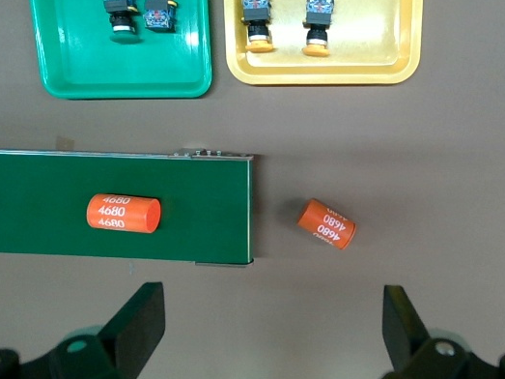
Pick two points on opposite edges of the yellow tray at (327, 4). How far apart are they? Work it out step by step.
Actual span ≈ 26.4 cm
Edge pixels: (224, 4), (421, 4)
Apparent span = 421 - 224 = 197 px
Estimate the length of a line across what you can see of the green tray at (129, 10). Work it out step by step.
Actual span ≈ 25.0 cm
Edge pixels: (32, 12), (207, 9)
Apparent span = √((207 - 32)² + (12 - 9)²) = 175 px
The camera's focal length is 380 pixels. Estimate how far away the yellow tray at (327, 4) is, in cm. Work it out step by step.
Depth = focal length · actual span / apparent span = 380 · 26.4 / 197 = 50.9 cm
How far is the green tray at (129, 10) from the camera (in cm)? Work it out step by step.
Depth = focal length · actual span / apparent span = 380 · 25.0 / 175 = 54.3 cm
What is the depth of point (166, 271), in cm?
61.7
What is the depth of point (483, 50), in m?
0.52
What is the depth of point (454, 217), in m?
0.57
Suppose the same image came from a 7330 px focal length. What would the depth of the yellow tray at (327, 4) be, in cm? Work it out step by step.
Depth = focal length · actual span / apparent span = 7330 · 26.4 / 197 = 982.3 cm
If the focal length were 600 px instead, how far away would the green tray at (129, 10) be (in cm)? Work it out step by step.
Depth = focal length · actual span / apparent span = 600 · 25.0 / 175 = 85.7 cm
